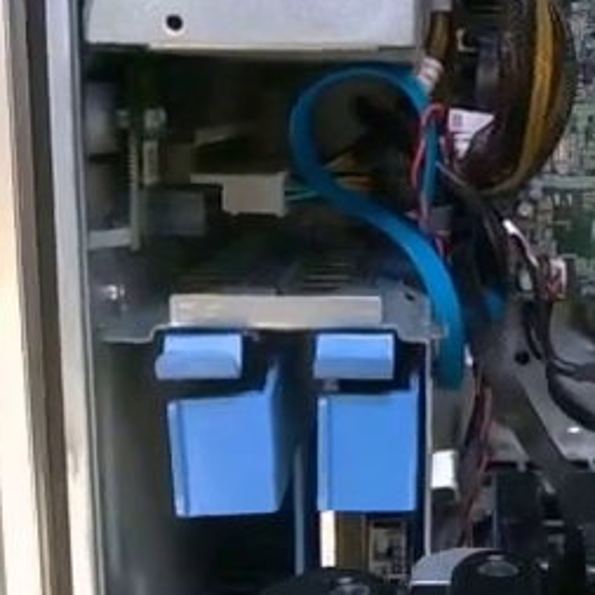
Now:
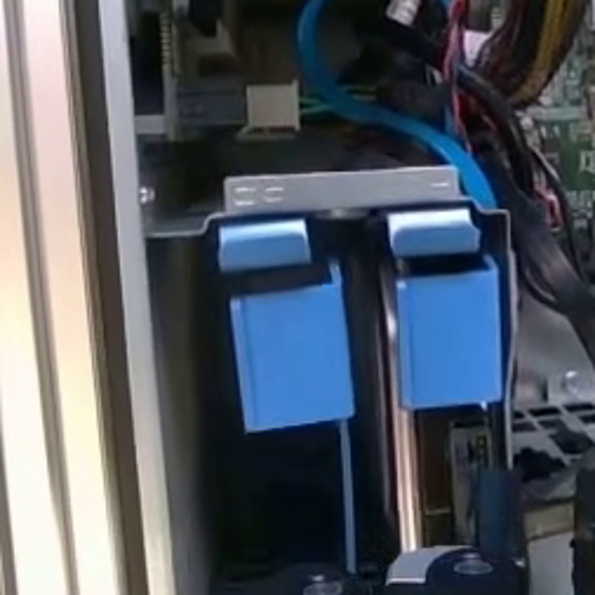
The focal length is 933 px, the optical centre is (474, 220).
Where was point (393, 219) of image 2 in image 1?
[321, 342]
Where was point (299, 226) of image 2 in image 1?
[235, 342]
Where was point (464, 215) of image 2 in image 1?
[387, 342]
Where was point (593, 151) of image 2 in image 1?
out of view
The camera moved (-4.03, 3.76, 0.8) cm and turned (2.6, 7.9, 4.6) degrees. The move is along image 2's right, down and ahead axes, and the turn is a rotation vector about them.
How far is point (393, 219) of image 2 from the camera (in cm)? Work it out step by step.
In image 1: (321, 342)
Lens distortion: small
With the camera's turn undone = (321, 342) rotated by (-2.6, -7.9, -4.6) degrees = (196, 408)
Parallax in x = 196 - 393 = -197 px
Pixels from centre = 196 - 474 = -278 px
Depth = (focal length · move right - pixels from centre · move ahead) / parallax = (933 · (-4.03) - (-278) · 0.8) / (-197) = (-3759.99 - (-222.4)) / (-197) = -3537.59 / (-197) = 18.0 cm
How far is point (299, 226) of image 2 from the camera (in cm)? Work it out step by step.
In image 1: (235, 342)
Lens distortion: small
With the camera's turn undone = (235, 342) rotated by (-2.6, -7.9, -4.6) degrees = (103, 417)
Parallax in x = 103 - 299 = -196 px
Pixels from centre = 103 - 474 = -371 px
Depth = (focal length · move right - pixels from centre · move ahead) / parallax = (933 · (-4.03) - (-371) · 0.8) / (-196) = (-3759.99 - (-296.8)) / (-196) = -3463.19 / (-196) = 17.7 cm
